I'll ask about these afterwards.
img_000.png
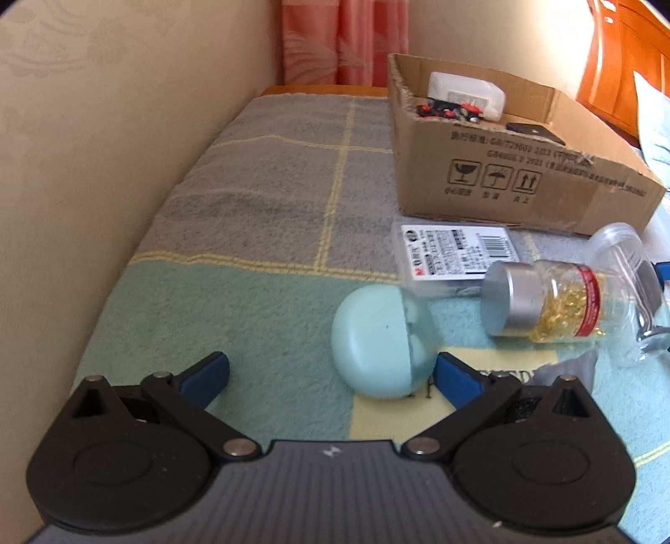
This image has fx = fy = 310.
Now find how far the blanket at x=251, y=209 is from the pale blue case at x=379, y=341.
~14.2 cm
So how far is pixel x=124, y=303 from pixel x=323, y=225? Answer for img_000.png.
I'd say 14.7 cm.
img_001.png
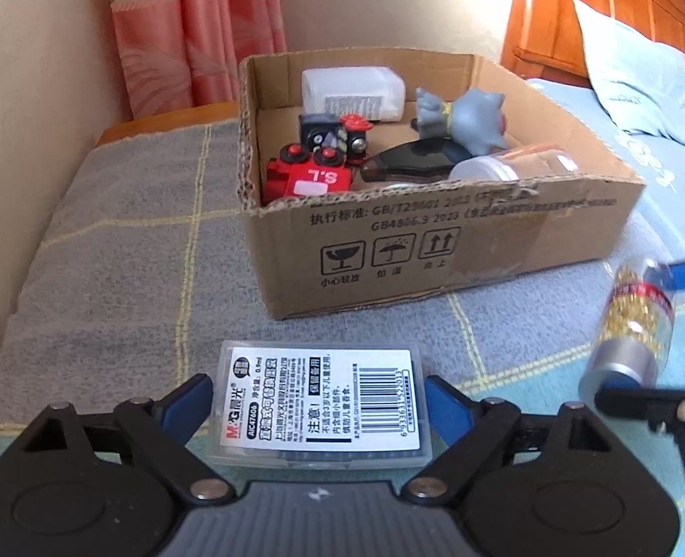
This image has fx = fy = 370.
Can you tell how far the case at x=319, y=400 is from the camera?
It's about 13.7 cm away.
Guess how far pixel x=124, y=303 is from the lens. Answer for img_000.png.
About 17.5 cm from the camera.
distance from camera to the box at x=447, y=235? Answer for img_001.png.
The depth is 17.2 cm.
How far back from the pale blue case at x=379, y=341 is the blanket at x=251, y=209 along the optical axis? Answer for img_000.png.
The gap is 8.8 cm.
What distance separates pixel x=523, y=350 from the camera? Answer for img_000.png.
It's about 15.1 cm away.
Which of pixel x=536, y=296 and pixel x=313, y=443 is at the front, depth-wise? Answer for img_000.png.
That's pixel x=313, y=443.
